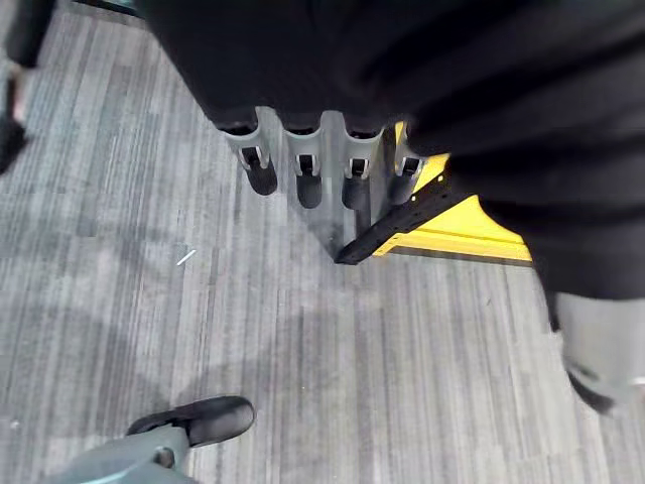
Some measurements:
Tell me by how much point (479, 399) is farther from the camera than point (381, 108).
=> Point (479, 399) is farther by 63.8 cm.
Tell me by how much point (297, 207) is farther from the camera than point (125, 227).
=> Point (297, 207) is farther by 11.2 cm.
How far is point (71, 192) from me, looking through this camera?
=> Point (71, 192) sits about 54.6 cm away.
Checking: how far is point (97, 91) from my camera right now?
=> Somewhere near 59.3 cm.
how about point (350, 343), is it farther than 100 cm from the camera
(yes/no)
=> No
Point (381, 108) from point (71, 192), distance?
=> It's about 66.9 cm.
